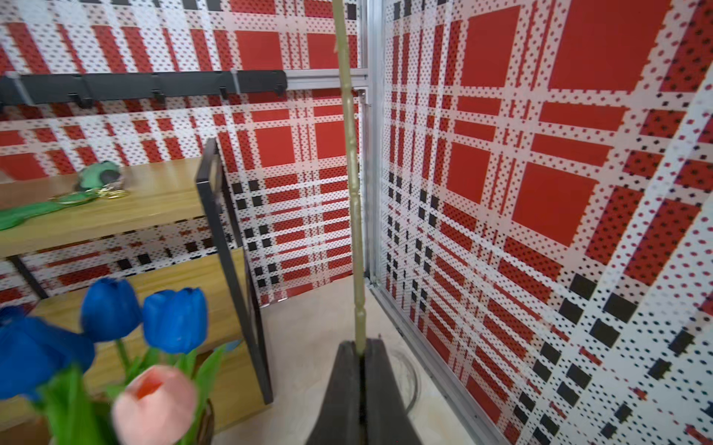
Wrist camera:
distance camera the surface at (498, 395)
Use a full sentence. The surface at (498, 395) has a depth from the camera of 16.0 inches.
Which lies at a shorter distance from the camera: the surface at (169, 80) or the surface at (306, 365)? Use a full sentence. Of the surface at (169, 80) and the surface at (306, 365), the camera is closer to the surface at (169, 80).
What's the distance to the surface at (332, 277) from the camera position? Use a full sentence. The camera sees the surface at (332, 277) at a depth of 27.2 inches.
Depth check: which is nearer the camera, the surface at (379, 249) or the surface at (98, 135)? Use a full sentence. Between the surface at (379, 249) and the surface at (98, 135), the one closer to the camera is the surface at (98, 135).
